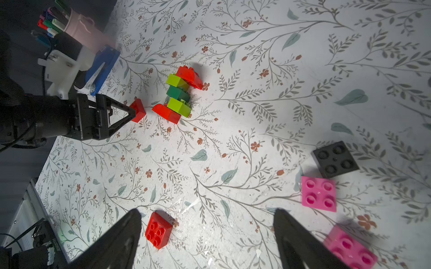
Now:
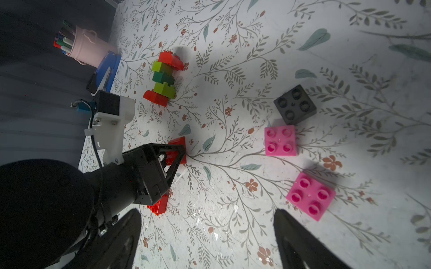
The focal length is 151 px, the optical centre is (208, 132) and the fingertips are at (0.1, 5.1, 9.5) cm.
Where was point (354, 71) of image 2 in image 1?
[390, 137]
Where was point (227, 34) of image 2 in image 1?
[257, 66]
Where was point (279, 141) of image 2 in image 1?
[319, 193]
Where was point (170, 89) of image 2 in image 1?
[186, 108]
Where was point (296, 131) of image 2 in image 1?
[333, 185]
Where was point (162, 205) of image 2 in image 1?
[164, 237]
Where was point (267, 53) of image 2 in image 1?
[301, 98]
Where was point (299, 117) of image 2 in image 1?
[340, 172]
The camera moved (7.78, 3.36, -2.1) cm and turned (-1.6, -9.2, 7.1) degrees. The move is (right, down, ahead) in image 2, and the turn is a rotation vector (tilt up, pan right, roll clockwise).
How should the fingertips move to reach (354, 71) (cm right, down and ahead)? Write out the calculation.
Same point in image 1: (390, 137)
Lens distortion: small
With the camera's turn undone = (390, 137) rotated by (1.6, 9.2, -7.1) degrees = (464, 103)
Disparity in x = 464 − 354 = 110 px
Pixels from centre = 464 − 208 = 256 px
Depth = (focal length × move right − pixels from centre × move ahead) ÷ disparity = (151 × 7.78 − 256 × (-2.1)) ÷ 110 = (1174.78 − (-537.6)) ÷ 110 = 1712.38 ÷ 110 = 15.6 cm
Right of the camera ≈ 15.1 cm
Down from the camera ≈ -5.8 cm
From the fingertips = (right, down, depth) − fingertips = (15.1, -5.8, 15.6) − (0.1, 5.1, 9.5) = (15.0, -10.9, 6.1) cm
Would closing now pinch that exact spot? no
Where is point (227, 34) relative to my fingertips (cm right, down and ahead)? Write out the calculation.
Same point in image 1: (257, 66)
Lens distortion: small
With the camera's turn undone = (257, 66) rotated by (1.6, 9.2, -7.1) degrees = (277, 49)
Disparity in x = 277 − 227 = 50 px
Pixels from centre = 277 − 208 = 69 px
Depth = (focal length × move right − pixels from centre × move ahead) ÷ disparity = (151 × 7.78 − 69 × (-2.1)) ÷ 50 = (1174.78 − (-144.9)) ÷ 50 = 1319.68 ÷ 50 = 26.4 cm
Right of the camera ≈ 3.2 cm
Down from the camera ≈ -15.9 cm
From the fingertips = (right, down, depth) − fingertips = (3.2, -15.9, 26.4) − (0.1, 5.1, 9.5) = (3.1, -21.0, 16.9) cm
Would closing now pinch that exact spot? no
